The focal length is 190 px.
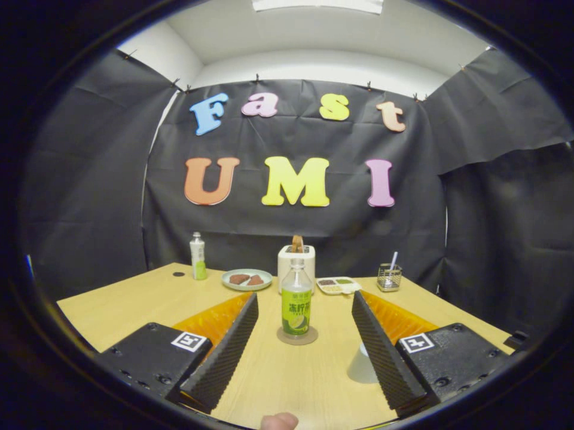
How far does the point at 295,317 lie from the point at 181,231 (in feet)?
2.557

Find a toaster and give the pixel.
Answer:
(286,261)

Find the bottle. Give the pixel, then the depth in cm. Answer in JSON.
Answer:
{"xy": [296, 298], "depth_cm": 32.7}

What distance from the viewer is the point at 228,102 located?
0.950 metres

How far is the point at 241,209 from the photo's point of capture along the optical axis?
92.0 centimetres

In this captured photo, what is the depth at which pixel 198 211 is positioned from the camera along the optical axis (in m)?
0.896

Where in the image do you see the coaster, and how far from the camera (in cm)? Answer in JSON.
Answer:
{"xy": [297, 336], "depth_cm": 32.6}

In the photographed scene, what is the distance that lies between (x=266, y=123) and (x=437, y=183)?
3.497 ft

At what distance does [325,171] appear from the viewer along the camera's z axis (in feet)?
3.083

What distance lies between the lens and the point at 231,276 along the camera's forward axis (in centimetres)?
69.0

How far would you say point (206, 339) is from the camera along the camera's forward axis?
0.068 meters

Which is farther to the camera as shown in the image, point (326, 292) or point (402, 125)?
point (402, 125)

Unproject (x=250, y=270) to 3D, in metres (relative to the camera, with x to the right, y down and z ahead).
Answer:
(-0.157, 0.264, 0.772)

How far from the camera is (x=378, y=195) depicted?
90.6 cm

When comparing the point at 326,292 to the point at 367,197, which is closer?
the point at 326,292

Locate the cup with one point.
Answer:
(363, 364)

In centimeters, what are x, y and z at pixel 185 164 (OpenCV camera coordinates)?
(-55.7, -31.2, 90.7)

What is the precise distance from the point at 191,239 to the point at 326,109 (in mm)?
1083

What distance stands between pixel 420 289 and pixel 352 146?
85.9cm

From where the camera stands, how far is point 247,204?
925mm

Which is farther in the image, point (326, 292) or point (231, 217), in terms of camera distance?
point (231, 217)
